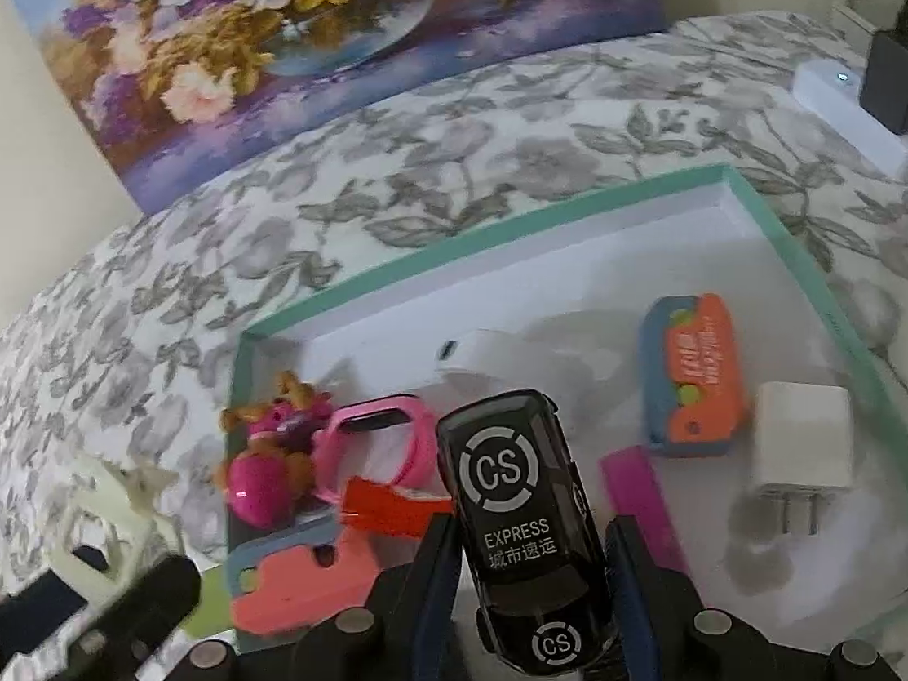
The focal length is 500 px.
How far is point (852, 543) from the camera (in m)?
0.172
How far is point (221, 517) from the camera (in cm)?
24.2
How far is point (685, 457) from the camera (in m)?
0.201
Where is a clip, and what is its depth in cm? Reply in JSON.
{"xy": [104, 528], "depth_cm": 12.1}
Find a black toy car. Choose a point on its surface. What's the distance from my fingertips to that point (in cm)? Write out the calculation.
Where the fingertips would meet: at (530, 532), depth ≈ 12.9 cm
Black toy car: at (527, 520), depth ≈ 10.7 cm
Ahead = object depth - fingertip depth = 10.7 - 12.9 = -2.2 cm
Right of the fingertips ≈ -0.1 cm
Down from the fingertips ≈ -0.9 cm
Distance = √(ahead² + right² + down²) = √((-2.2)² + (-0.1)² + (-0.9)²) = 2.4 cm
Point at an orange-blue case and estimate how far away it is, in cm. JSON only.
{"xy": [698, 384], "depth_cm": 19.5}
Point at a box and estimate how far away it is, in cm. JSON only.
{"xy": [485, 244], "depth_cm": 25.6}
